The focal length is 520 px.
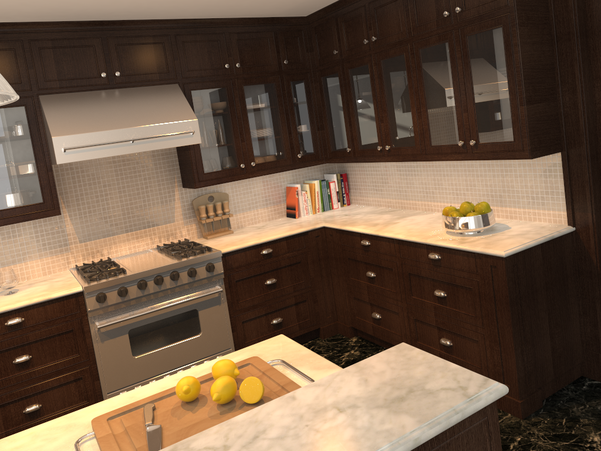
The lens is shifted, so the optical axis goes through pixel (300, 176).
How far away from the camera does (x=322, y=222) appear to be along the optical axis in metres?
4.12

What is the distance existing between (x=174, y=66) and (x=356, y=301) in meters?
2.22

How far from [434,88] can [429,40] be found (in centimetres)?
30

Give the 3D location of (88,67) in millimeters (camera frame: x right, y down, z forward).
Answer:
(-1436, -739, 3507)

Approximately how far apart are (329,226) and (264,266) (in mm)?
590

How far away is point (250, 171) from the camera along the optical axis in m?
4.13

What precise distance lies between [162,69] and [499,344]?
285cm

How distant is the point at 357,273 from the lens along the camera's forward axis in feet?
12.7

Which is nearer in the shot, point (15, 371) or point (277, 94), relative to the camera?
point (15, 371)

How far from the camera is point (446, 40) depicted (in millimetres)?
3142

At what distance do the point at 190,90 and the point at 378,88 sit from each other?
1389mm

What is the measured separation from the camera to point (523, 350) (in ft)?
9.06

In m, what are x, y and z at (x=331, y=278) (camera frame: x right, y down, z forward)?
(0.25, 0.81, 4.15)

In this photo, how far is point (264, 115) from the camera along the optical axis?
4.19m

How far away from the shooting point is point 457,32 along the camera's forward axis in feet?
10.0

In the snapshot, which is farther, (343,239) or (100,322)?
(343,239)

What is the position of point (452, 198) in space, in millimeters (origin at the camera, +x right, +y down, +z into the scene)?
(1094, 160, 3722)

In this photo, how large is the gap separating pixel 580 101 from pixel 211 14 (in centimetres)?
251

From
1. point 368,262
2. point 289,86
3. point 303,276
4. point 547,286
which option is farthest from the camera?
point 289,86

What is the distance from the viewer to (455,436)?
105 centimetres

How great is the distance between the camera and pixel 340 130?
167 inches

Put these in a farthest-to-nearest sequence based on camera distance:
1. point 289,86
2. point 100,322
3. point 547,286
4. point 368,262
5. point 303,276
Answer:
point 289,86, point 303,276, point 368,262, point 100,322, point 547,286

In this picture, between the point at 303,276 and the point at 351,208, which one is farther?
the point at 351,208
